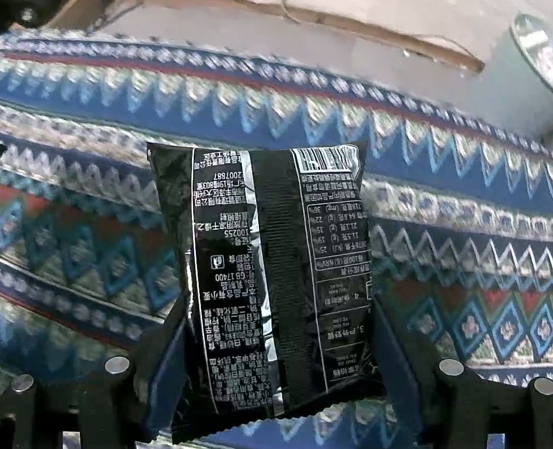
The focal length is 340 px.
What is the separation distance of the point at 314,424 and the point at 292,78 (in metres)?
0.245

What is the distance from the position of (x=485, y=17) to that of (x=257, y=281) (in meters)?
0.833

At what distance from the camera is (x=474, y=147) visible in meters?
0.230

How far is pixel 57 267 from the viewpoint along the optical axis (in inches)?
8.35

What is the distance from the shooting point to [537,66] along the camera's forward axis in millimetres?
426

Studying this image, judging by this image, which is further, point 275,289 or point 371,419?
point 371,419

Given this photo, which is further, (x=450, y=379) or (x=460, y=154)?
(x=460, y=154)

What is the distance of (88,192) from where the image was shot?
0.228 m

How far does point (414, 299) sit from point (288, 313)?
152 millimetres

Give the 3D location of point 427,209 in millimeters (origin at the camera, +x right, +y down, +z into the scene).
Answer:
(111, -11, 234)

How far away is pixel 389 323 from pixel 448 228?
166mm

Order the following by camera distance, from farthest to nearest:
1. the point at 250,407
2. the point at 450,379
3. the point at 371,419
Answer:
the point at 371,419 → the point at 250,407 → the point at 450,379

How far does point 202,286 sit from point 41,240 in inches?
7.65

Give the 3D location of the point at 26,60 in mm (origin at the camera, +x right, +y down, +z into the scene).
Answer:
(-245, -157, 236)

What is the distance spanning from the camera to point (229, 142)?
0.240 metres

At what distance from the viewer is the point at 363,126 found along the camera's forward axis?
0.233m

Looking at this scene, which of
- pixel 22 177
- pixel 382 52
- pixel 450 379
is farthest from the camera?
pixel 382 52

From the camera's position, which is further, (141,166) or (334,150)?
(141,166)

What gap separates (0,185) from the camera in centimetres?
21.5

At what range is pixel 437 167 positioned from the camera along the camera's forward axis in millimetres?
233

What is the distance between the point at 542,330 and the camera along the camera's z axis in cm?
19.6

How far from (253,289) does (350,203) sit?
0.140 feet

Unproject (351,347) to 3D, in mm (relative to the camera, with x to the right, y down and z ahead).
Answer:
(24, 41, 105)
